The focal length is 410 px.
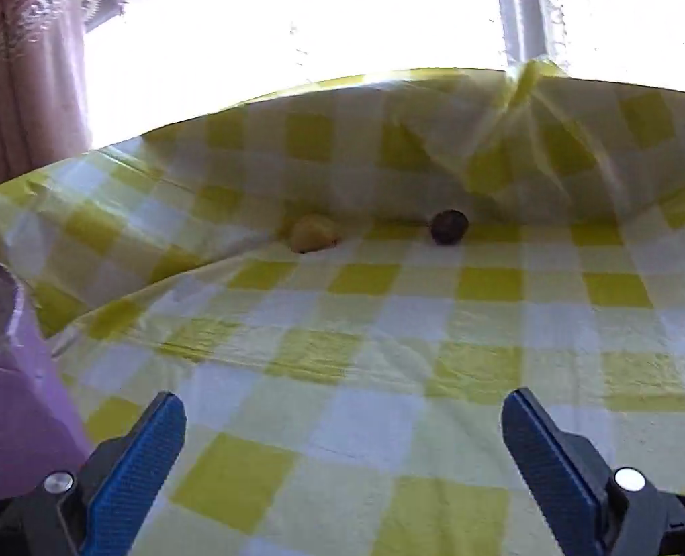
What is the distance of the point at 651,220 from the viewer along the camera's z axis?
1.156 ft

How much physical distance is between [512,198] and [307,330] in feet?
0.890

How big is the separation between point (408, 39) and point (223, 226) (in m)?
0.358

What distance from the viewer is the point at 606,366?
0.744ft

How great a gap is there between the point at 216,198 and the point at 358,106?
216 millimetres

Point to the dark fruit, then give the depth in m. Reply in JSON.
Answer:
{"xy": [449, 226], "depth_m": 0.415}

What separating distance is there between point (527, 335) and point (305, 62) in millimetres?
424

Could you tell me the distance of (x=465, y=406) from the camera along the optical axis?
0.749 feet

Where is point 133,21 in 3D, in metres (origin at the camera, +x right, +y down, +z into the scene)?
(-0.343, -0.422, 0.521)

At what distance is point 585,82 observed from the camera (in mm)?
355

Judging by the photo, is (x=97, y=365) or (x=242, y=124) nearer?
(x=97, y=365)

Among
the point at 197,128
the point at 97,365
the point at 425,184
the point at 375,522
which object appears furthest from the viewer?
the point at 197,128

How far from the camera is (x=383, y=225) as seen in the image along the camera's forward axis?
49.2cm

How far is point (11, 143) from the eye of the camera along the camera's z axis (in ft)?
1.461

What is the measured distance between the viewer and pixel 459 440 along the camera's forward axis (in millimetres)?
207

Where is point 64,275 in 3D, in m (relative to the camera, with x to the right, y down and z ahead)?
(-0.300, -0.003, 0.376)

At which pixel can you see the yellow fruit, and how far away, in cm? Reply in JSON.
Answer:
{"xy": [313, 233], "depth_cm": 45.8}

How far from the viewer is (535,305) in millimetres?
301

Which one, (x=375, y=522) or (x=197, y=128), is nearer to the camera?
(x=375, y=522)
